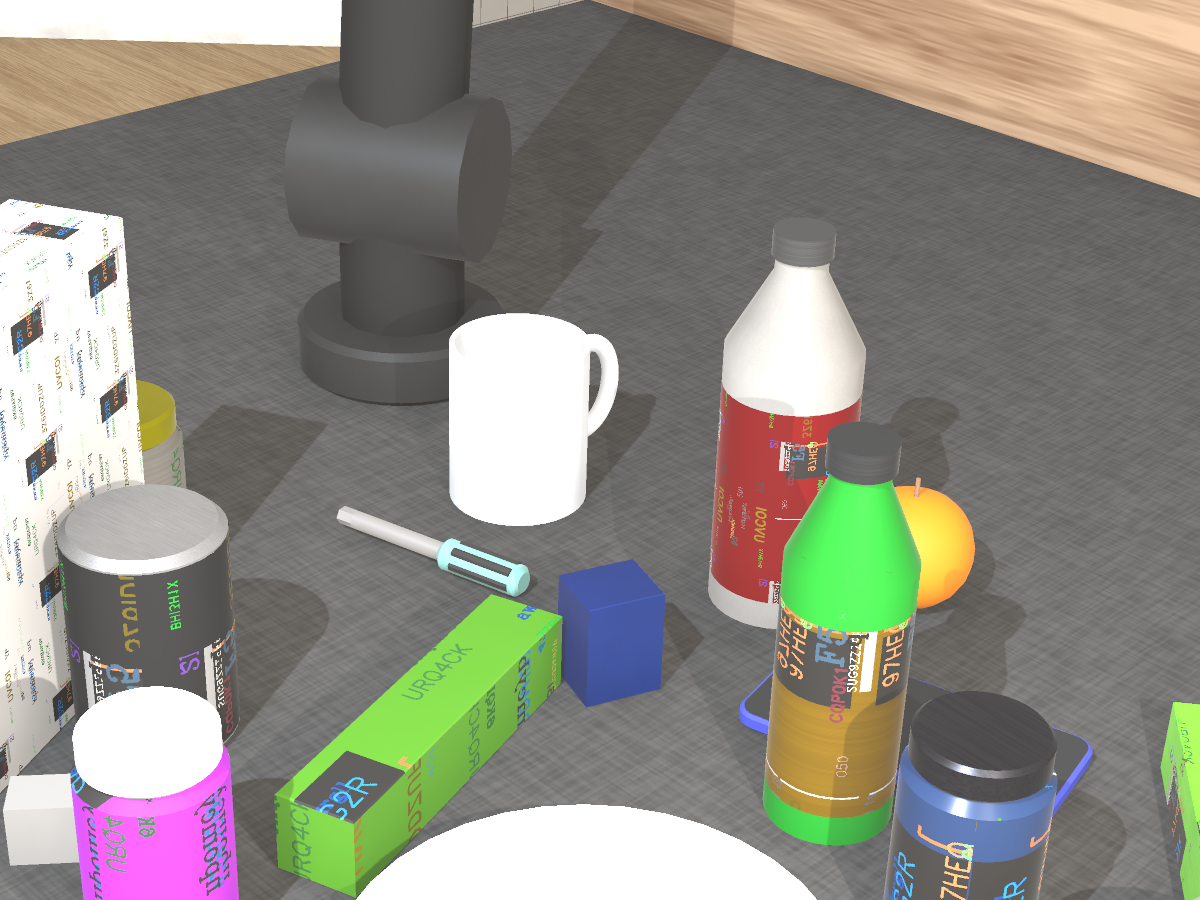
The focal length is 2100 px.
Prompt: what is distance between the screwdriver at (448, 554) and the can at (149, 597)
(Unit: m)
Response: The distance is about 0.223 m.

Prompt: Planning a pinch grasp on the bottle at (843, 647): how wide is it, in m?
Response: Something like 0.056 m.

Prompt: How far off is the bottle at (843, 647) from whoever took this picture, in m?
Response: 0.862 m or so.

